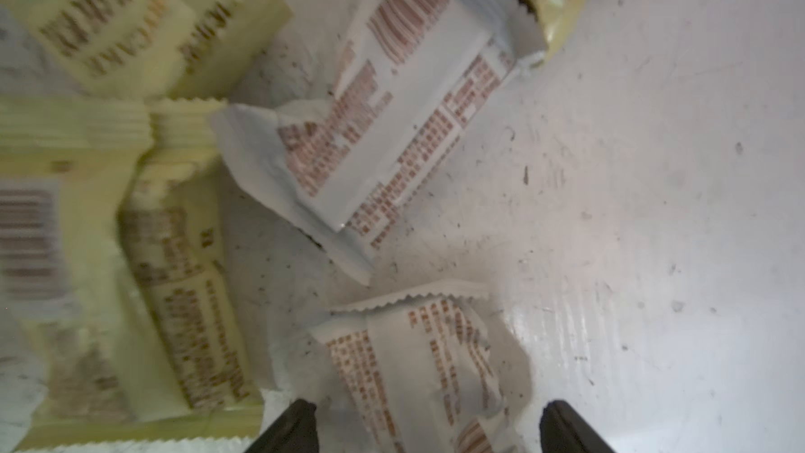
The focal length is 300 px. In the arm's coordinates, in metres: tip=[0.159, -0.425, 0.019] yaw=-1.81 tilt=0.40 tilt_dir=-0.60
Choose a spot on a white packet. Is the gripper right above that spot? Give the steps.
White packet: pixel (422, 372)
Spot straight below the gripper: (431, 415)
Gap right in the picture ≈ -0.005 m
Gap up in the picture ≈ 0.018 m
Picture right, in the arm's axes = (cos(yaw), sin(yaw)) = (cos(-1.81), sin(-1.81)) = (-0.237, -0.972)
Picture up, in the arm's axes = (-sin(yaw), cos(yaw)) = (0.972, -0.237)
Move = gap right * picture right + gap up * picture up = -0.005 * (-0.237, -0.972) + 0.018 * (0.972, -0.237) = (0.019, 0.001) m
Target = tip + move = (0.159, -0.425) + (0.019, 0.001) = (0.178, -0.424) m
Distance to move = sqrt(0.019^2 + 0.001^2) = 0.019 m
Lined up (within 0.02 m)? 0.019 < 0.02, so yes
